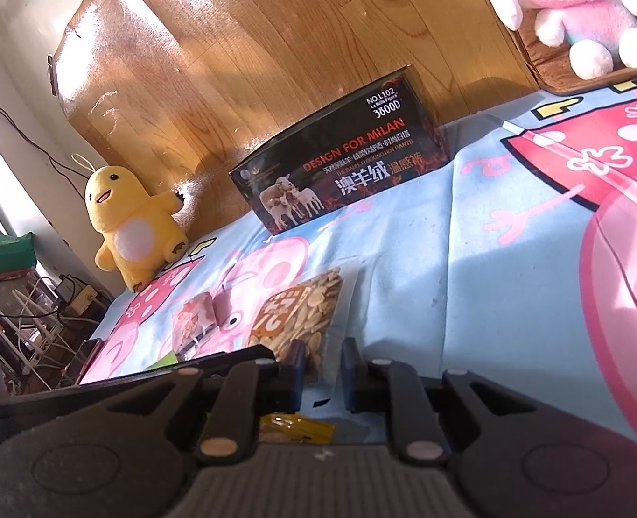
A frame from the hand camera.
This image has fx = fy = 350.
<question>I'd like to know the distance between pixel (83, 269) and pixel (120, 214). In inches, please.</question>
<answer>12.7 in</answer>
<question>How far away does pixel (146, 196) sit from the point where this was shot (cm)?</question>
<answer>53.6 cm</answer>
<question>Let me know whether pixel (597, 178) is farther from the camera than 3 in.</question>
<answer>Yes</answer>
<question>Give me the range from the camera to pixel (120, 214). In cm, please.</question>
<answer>49.6 cm</answer>
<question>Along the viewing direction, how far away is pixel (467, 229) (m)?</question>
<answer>0.182 m</answer>
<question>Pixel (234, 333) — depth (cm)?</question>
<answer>24.5 cm</answer>
